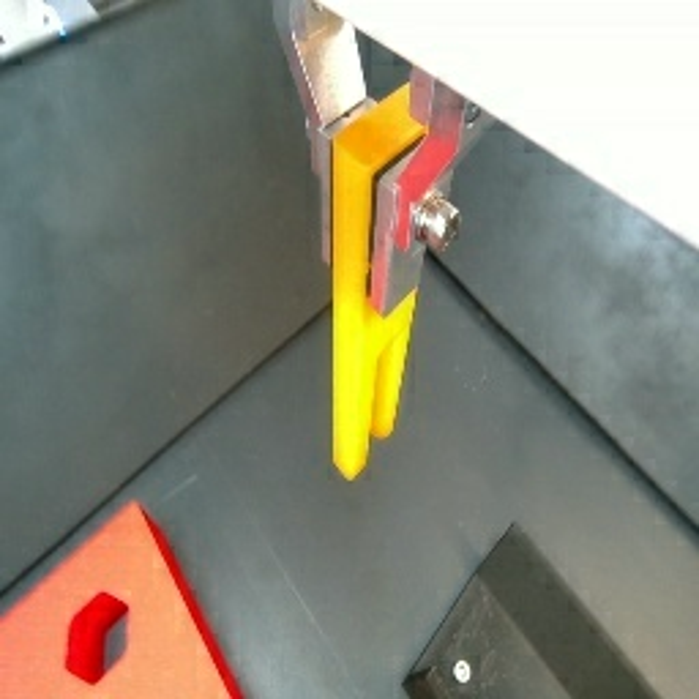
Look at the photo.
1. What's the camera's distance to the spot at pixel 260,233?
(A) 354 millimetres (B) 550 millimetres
A
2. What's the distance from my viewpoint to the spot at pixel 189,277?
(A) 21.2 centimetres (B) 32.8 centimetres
B
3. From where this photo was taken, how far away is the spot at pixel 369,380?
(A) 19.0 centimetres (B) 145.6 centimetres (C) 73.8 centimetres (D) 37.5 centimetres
A
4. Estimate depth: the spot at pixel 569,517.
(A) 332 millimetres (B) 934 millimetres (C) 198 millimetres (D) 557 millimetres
A
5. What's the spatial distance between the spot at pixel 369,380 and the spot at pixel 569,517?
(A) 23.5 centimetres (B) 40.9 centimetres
A
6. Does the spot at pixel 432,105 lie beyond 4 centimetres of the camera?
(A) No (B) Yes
B
